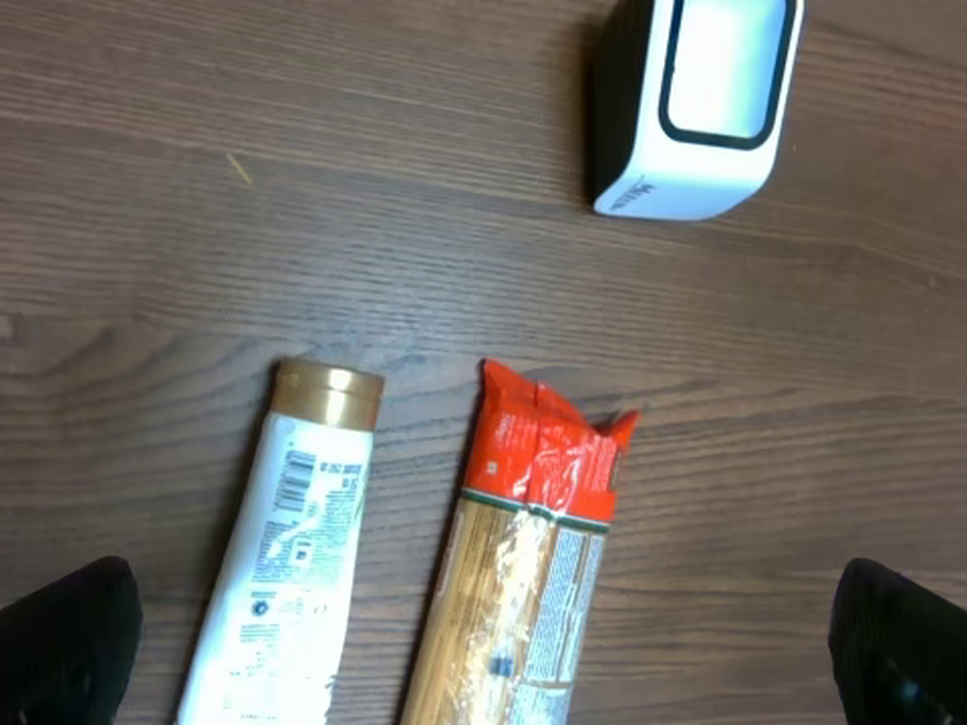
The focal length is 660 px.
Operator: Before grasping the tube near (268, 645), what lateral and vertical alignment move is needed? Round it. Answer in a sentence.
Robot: Translate 9 centimeters left and 16 centimeters down.
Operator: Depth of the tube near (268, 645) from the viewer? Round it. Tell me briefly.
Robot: 28 centimeters from the camera.
